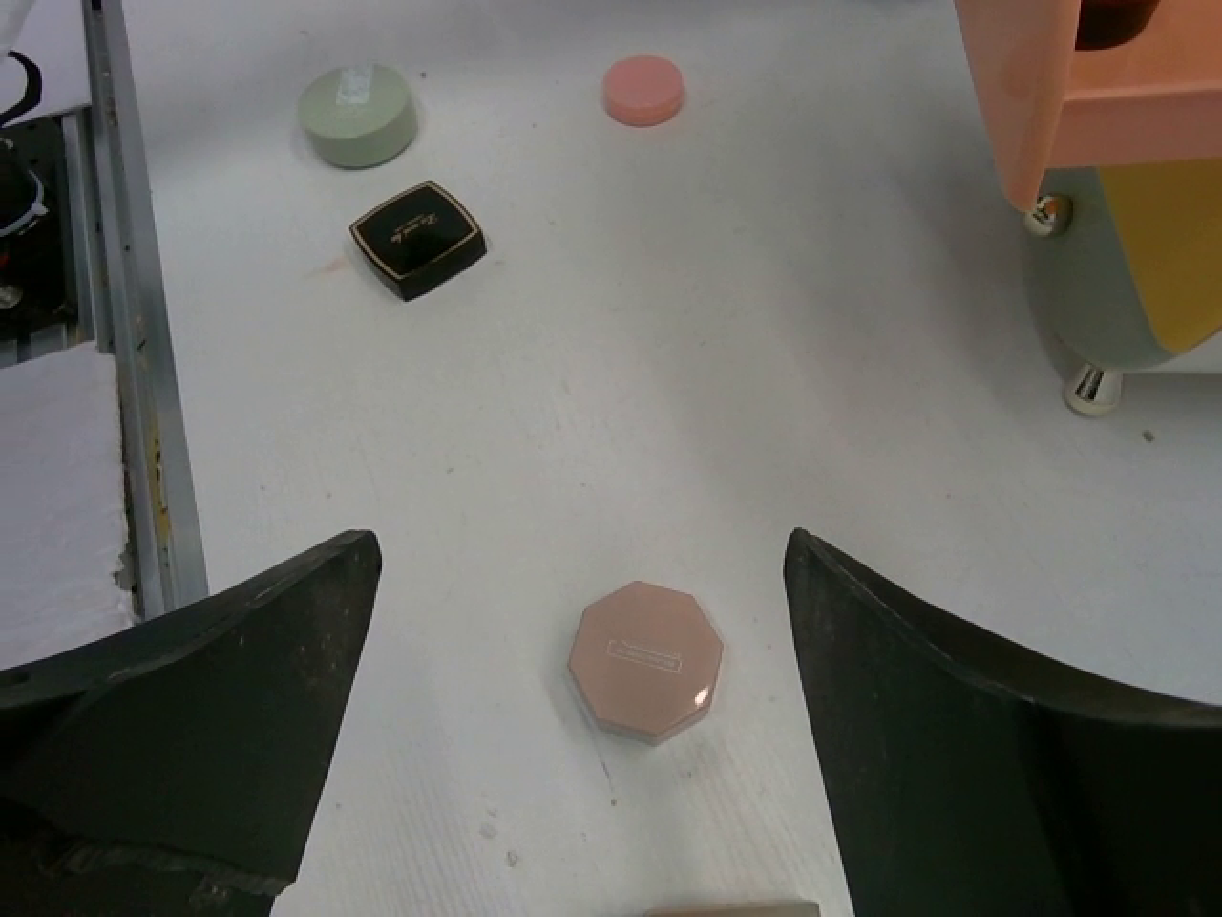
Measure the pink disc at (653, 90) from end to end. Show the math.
Real size ≈ 5.4 cm
Edges: (604, 90), (682, 90)
Apparent size = 682 - 604 = 78 px
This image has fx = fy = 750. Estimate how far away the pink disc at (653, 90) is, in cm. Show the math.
Distance from the camera = focal length × real size / apparent size = 750 × 5.4 / 78 = 51.9 cm
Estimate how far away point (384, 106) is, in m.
0.496
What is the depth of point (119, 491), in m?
0.401
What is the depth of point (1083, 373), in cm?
38.2
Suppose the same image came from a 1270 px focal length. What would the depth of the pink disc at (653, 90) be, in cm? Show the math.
Distance from the camera = focal length × real size / apparent size = 1270 × 5.4 / 78 = 87.9 cm
